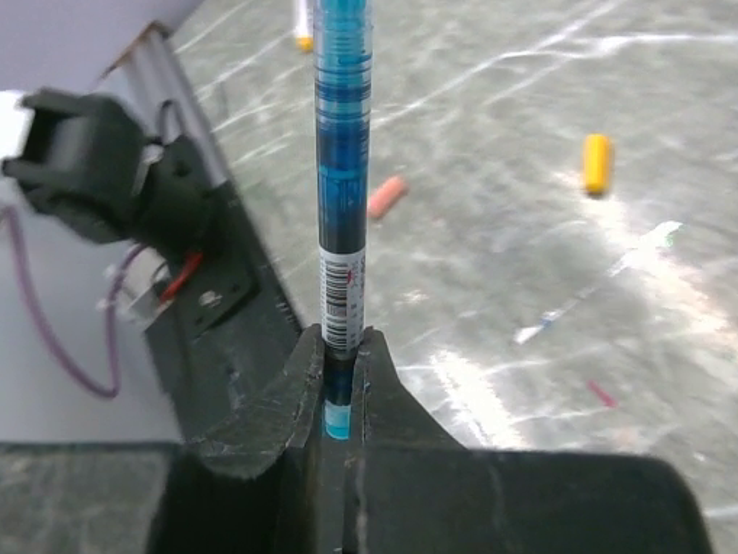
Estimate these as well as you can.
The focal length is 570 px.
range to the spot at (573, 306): 304 mm
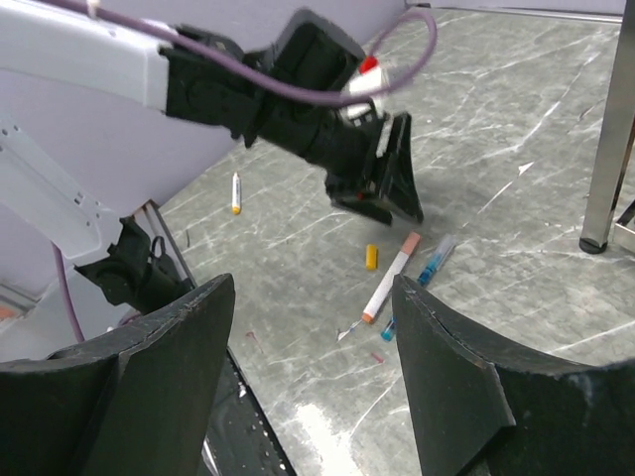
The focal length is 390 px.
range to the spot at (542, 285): 379 mm
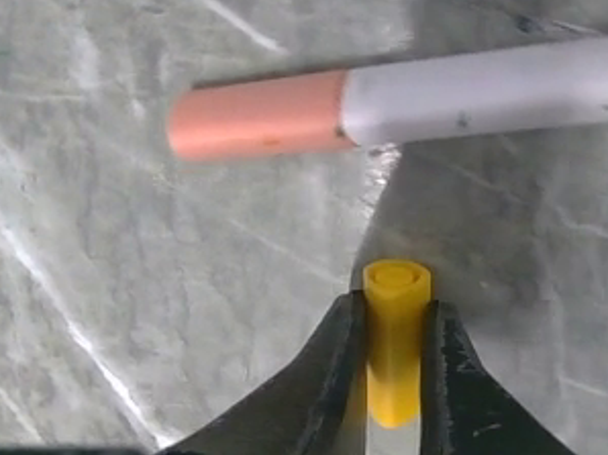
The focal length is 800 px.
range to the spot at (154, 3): 138 mm
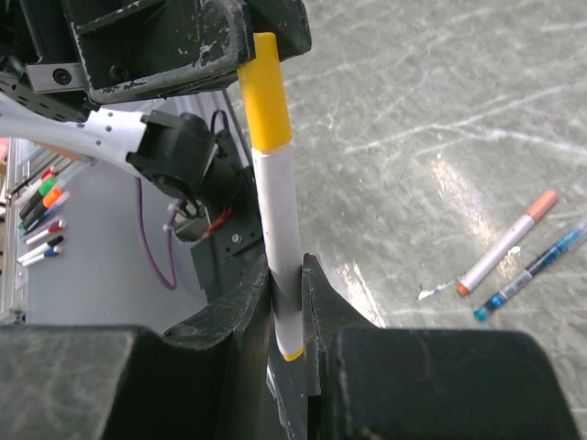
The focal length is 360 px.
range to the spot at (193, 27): 100 mm
